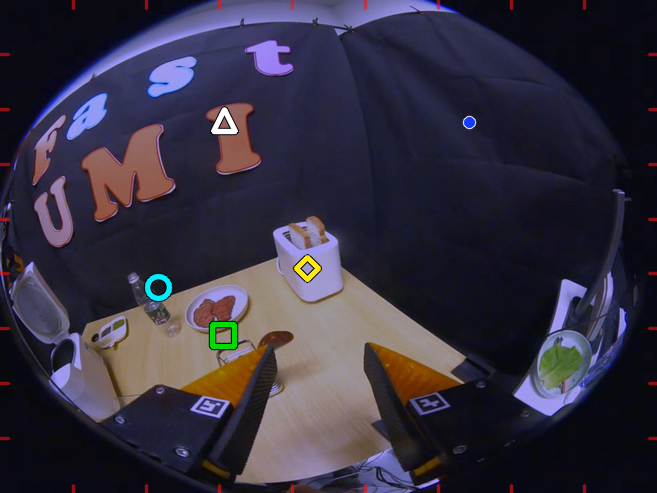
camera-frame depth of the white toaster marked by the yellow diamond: 49.5 cm
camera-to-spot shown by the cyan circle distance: 67.3 cm
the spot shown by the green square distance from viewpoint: 46.2 cm
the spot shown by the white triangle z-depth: 58.5 cm
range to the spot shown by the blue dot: 46.7 cm
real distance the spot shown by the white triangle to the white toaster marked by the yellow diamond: 64.4 cm
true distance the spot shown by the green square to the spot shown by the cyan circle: 47.3 cm
